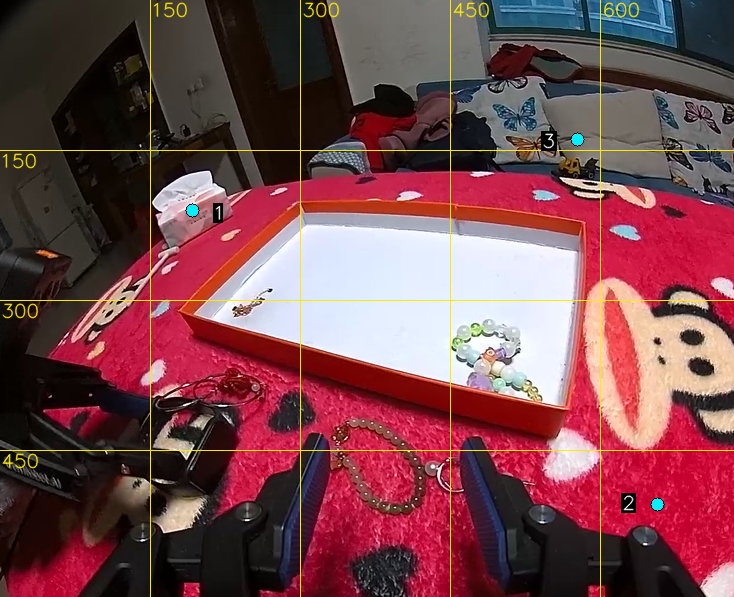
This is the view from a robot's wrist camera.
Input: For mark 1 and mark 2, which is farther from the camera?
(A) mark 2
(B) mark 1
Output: (B) mark 1
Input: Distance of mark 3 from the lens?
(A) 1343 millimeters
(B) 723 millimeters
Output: (A) 1343 millimeters
